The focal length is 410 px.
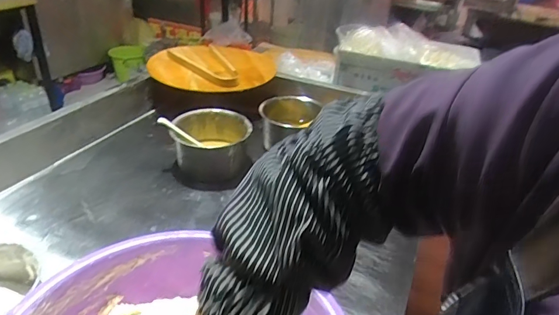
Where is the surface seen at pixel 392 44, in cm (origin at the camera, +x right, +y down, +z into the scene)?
(30.8, -30.6, 110.9)

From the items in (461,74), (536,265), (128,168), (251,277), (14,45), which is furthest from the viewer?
(14,45)

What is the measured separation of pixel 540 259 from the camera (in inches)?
8.20

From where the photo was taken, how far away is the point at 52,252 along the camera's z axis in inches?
26.95

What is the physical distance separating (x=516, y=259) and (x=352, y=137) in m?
0.131

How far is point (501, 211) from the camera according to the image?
23.7 centimetres

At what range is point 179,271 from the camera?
0.558 m

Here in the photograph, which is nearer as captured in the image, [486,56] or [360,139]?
[360,139]

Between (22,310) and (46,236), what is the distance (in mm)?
313

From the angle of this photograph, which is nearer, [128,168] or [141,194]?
[141,194]

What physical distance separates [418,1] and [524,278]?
257.2cm

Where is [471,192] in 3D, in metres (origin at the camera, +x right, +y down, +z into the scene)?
(0.120, 0.022, 0.255)

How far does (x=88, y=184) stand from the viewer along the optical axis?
0.846 meters

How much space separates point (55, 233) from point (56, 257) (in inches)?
2.00

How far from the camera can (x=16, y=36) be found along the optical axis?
2.368 m

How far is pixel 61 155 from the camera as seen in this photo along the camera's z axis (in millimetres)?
876

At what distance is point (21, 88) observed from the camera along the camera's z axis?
2399 mm

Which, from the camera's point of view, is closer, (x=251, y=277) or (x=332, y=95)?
(x=251, y=277)

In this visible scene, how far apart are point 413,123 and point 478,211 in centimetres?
6.9

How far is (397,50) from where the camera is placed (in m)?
1.145

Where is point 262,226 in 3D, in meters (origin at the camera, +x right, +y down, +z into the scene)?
(-0.013, 0.053, 0.312)

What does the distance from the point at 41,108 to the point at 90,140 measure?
74.66 inches

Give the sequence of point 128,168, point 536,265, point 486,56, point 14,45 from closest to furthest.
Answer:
point 536,265
point 128,168
point 486,56
point 14,45
